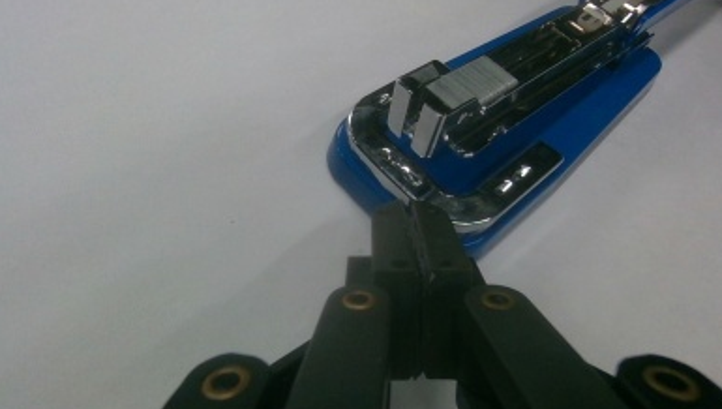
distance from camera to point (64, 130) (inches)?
Around 4.9 in.
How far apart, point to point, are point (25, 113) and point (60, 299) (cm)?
Just about 6.6 cm.
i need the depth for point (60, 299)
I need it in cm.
Around 10.0 cm.
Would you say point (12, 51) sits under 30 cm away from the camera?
yes
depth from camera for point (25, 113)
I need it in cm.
Roughly 12.7 cm from the viewpoint.
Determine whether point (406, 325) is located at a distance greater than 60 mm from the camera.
yes
